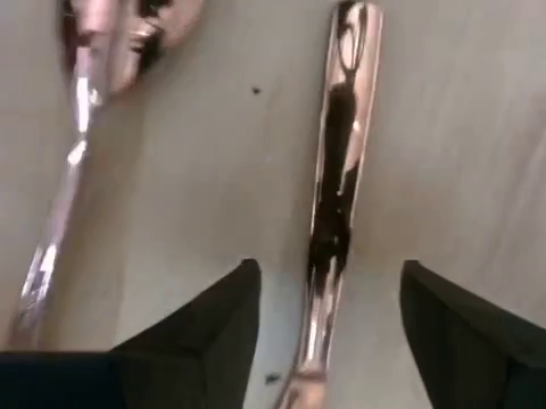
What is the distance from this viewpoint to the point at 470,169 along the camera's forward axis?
106 millimetres

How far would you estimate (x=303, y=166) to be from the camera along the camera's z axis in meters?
0.107

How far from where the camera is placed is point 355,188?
108mm

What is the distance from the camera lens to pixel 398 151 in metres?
0.106

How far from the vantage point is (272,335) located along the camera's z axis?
0.393 feet

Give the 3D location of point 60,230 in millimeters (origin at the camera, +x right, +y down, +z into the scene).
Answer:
(-64, 8, 114)

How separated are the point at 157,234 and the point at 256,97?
51 millimetres

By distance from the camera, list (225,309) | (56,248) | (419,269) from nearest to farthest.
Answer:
(225,309), (419,269), (56,248)

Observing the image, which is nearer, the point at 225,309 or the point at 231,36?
the point at 225,309

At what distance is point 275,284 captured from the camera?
0.381ft

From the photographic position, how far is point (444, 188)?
0.108 meters

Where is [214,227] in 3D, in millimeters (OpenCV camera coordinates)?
(-18, 7, 112)

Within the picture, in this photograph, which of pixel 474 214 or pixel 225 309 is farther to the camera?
pixel 474 214

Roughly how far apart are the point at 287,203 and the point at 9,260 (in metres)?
0.087

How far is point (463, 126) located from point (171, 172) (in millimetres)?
86

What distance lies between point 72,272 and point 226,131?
6.5cm

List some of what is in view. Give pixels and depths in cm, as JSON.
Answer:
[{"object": "copper handle", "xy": [339, 148], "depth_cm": 10.6}, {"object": "spoon", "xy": [98, 68], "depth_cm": 10.3}]

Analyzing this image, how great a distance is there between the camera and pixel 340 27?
9.9 cm
